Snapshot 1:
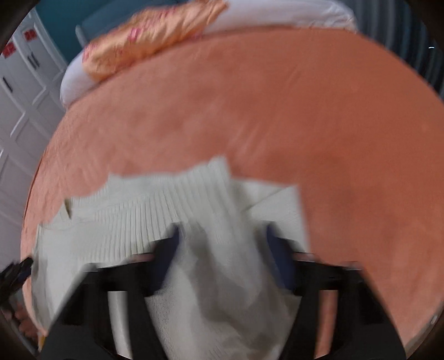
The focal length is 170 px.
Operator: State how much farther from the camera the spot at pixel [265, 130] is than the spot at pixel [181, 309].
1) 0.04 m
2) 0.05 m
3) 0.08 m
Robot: 3
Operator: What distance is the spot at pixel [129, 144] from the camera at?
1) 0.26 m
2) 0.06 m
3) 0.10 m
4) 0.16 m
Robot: 1
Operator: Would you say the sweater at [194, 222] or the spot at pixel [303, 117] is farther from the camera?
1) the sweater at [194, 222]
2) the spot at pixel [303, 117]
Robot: 2
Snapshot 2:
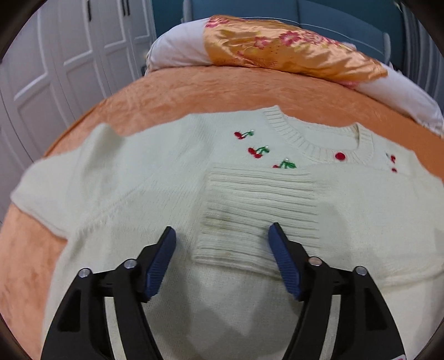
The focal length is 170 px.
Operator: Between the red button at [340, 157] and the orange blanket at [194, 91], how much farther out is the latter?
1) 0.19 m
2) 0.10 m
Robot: 1
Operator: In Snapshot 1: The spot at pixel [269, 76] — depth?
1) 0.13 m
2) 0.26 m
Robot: 2
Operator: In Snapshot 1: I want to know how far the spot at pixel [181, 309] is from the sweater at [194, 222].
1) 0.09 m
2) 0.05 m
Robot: 1
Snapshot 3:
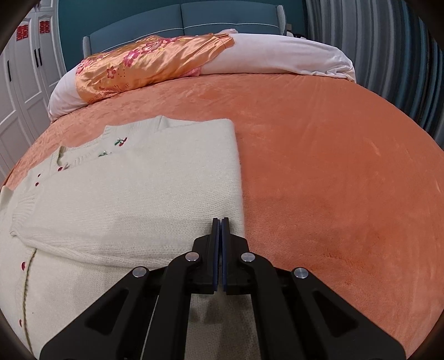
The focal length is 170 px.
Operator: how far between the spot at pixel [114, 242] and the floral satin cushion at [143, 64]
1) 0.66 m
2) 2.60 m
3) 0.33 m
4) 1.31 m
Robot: 1
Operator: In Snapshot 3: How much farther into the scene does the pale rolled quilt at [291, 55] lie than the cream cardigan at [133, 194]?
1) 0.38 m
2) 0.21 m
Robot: 1
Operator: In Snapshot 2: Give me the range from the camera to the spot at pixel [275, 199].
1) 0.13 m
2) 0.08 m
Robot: 1
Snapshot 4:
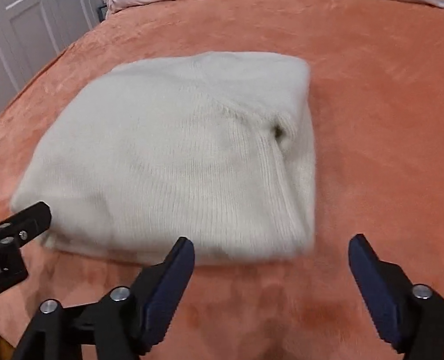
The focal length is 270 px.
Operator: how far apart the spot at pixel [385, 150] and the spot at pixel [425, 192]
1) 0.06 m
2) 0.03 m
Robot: 1
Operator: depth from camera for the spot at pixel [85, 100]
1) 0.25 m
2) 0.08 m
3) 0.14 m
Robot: 1
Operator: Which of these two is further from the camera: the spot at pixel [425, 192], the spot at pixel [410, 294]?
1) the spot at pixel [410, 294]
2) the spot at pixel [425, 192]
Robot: 2
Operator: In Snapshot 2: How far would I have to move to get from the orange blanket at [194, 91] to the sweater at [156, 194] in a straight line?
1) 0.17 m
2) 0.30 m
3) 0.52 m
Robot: 2
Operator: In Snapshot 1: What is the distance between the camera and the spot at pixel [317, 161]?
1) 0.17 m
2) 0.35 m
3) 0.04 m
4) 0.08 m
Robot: 1
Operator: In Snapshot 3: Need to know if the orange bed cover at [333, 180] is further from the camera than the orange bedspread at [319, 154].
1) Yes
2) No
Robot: 2
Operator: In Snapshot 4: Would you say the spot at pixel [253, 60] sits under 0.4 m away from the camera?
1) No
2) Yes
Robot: 2
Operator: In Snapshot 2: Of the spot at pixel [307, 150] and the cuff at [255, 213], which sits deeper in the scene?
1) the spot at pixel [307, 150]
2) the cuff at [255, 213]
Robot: 1
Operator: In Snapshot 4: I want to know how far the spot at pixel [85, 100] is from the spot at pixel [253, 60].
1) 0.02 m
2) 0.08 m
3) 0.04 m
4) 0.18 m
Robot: 4
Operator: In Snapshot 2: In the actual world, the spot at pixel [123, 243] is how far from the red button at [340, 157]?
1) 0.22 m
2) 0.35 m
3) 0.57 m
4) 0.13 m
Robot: 1
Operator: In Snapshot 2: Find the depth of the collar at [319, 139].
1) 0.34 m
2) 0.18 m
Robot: 2
